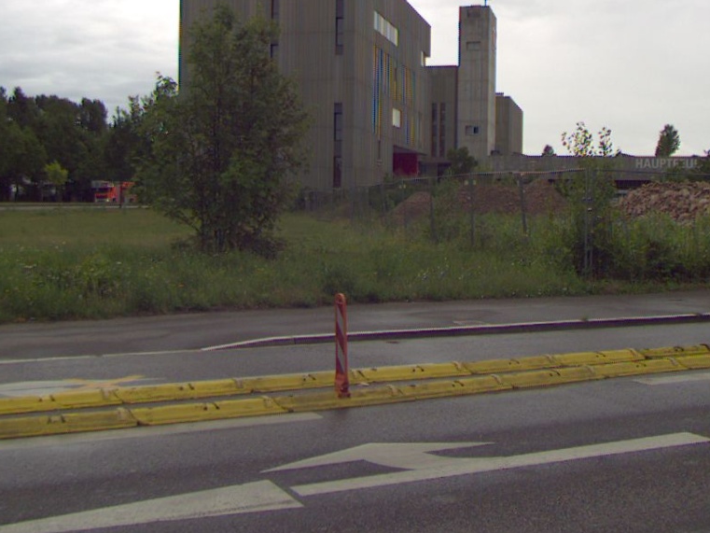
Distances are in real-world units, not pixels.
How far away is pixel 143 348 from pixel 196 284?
3485 mm

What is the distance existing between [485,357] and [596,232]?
8.20 metres

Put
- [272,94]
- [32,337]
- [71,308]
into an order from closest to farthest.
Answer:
[32,337]
[71,308]
[272,94]

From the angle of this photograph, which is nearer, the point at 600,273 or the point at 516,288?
the point at 516,288

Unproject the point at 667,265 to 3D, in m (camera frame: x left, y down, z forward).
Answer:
(-5.62, -0.04, 16.67)

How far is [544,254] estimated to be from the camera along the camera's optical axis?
50.8 feet

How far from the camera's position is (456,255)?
1927 cm

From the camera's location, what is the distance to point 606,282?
15.1m

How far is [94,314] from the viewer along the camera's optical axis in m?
11.0

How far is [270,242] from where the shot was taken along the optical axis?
20318mm

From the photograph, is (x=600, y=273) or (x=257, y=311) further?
(x=600, y=273)

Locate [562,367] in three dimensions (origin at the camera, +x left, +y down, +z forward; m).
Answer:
(-1.77, 0.81, 7.99)

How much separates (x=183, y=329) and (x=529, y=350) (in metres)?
3.75

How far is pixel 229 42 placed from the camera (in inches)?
788

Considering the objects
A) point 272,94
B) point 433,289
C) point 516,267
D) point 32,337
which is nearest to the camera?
point 32,337

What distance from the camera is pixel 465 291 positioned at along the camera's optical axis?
13.8 m

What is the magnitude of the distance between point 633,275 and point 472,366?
8.62 meters

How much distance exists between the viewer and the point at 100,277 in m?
11.8

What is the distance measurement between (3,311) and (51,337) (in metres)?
1.61

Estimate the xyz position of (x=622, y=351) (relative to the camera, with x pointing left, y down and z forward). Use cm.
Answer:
(-260, 78, 909)

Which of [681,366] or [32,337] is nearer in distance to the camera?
[681,366]

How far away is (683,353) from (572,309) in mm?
3225

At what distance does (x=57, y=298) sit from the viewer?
11077mm
